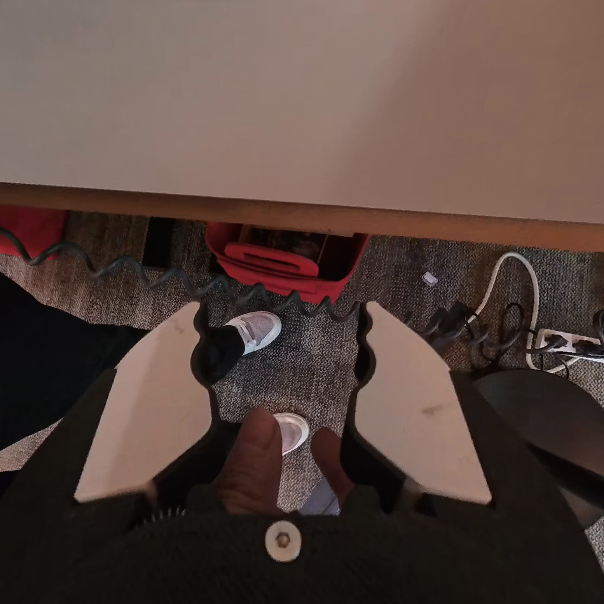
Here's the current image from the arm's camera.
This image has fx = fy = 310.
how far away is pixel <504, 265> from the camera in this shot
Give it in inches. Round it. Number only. 33
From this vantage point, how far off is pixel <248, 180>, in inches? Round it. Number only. 6
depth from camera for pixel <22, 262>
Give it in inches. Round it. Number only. 36
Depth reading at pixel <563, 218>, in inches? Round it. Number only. 6
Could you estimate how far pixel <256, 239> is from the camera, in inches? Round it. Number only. 32
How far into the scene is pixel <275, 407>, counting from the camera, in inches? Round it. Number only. 32
